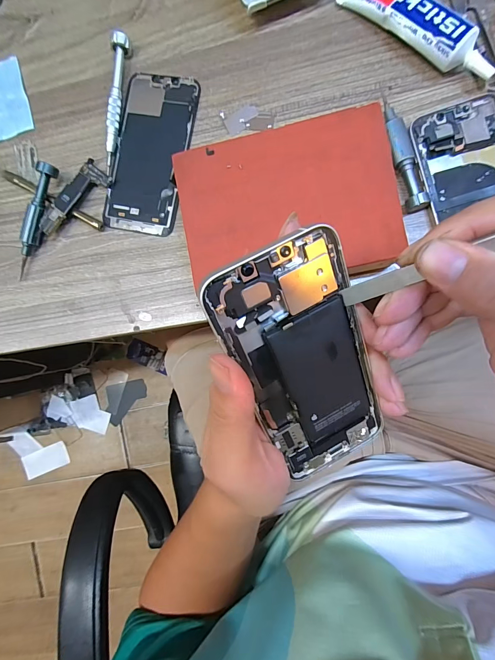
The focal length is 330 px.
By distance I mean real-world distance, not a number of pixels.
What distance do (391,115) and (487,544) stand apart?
0.363m

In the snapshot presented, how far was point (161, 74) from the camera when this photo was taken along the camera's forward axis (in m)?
0.299

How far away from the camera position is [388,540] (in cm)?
28.0

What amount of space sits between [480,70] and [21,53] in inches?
15.94

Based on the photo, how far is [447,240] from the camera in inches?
5.32

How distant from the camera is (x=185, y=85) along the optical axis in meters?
0.296

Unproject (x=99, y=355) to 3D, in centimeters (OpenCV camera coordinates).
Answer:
(-48.9, 8.5, 108.4)

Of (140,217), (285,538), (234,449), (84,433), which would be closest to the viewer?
(234,449)

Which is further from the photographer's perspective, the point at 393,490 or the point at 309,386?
the point at 393,490

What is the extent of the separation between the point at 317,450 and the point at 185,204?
0.202 meters

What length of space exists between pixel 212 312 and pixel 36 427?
120.6 centimetres

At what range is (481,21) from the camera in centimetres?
26.4

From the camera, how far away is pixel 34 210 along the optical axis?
0.963 ft

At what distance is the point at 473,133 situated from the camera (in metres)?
0.258

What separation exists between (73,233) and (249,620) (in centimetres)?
35.4

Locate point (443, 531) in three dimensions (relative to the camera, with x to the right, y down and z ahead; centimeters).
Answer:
(16.6, 17.1, 27.9)

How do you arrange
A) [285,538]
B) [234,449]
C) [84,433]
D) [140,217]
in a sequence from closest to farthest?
[234,449] < [140,217] < [285,538] < [84,433]

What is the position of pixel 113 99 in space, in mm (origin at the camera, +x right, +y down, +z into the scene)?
(-120, -206, 293)

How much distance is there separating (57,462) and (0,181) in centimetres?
104.8

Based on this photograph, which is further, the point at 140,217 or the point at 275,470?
the point at 140,217

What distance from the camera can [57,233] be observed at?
0.309 meters

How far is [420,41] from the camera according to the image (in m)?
0.256

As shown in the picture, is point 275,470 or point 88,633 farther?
point 88,633
